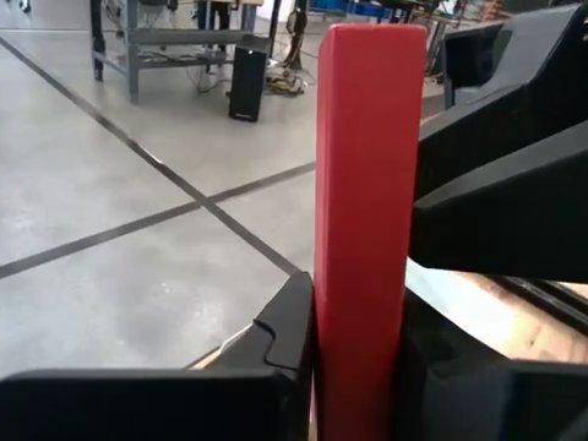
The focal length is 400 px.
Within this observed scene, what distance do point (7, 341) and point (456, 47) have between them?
1669mm

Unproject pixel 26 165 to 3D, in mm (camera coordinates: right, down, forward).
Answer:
(-1533, -312, 2301)

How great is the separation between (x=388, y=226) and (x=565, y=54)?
0.258 feet

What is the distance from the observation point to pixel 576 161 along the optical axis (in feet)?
0.203

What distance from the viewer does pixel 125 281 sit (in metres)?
1.692

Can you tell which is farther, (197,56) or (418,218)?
(197,56)

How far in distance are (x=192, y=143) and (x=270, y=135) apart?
0.691m

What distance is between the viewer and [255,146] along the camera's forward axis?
3.093 meters

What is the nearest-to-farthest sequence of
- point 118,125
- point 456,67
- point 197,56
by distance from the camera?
point 456,67, point 118,125, point 197,56

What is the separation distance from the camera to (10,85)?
318.3cm

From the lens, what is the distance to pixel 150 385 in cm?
3.5

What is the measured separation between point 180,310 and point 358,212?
5.457ft

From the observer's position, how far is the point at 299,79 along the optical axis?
4724mm

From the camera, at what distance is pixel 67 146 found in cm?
256.2

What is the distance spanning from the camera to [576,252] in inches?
2.59

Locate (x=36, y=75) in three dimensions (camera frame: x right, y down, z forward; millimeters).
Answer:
(-2227, -1254, 3471)

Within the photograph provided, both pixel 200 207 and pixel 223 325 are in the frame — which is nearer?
pixel 223 325

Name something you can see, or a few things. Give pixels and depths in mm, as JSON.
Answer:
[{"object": "red bar", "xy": [366, 184], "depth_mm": 60}]
